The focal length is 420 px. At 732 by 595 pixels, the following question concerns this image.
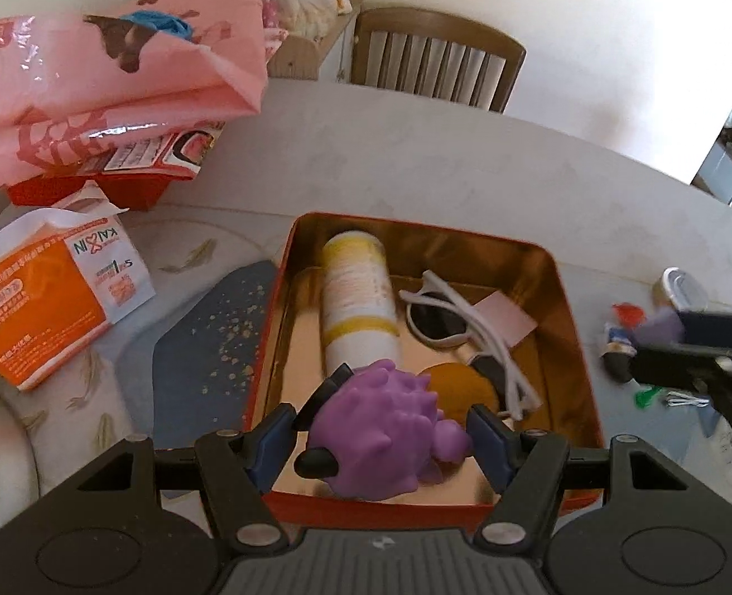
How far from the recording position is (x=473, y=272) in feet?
1.03

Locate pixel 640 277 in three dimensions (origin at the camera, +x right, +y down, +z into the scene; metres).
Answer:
(0.293, -0.024, 0.378)

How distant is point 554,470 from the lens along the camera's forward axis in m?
0.08

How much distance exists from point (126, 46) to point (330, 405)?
27.4 centimetres

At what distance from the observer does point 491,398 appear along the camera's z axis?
0.732ft

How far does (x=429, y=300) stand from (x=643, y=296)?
0.821 ft

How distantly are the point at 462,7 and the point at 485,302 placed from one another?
104.1cm

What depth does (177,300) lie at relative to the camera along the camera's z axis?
0.963 ft

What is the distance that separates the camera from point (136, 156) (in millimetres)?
246

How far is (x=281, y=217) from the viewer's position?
1.187ft

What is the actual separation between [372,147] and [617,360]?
337mm

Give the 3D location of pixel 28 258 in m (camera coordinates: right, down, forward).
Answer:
(-0.207, -0.026, 0.193)

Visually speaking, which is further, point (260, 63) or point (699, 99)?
point (699, 99)

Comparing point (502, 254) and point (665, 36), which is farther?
point (665, 36)

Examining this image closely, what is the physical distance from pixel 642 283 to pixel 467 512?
33.9cm

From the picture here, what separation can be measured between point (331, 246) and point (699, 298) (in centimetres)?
38.2

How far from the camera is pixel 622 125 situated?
1112 millimetres

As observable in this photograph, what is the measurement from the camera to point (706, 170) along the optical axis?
7.217 feet

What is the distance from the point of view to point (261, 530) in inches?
2.35

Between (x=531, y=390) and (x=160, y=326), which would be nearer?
(x=531, y=390)

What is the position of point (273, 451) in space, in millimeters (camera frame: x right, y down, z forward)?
(-26, 42, 107)

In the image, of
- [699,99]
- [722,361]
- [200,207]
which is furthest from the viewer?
[699,99]

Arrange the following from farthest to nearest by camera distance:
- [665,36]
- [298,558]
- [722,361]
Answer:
[665,36] → [722,361] → [298,558]
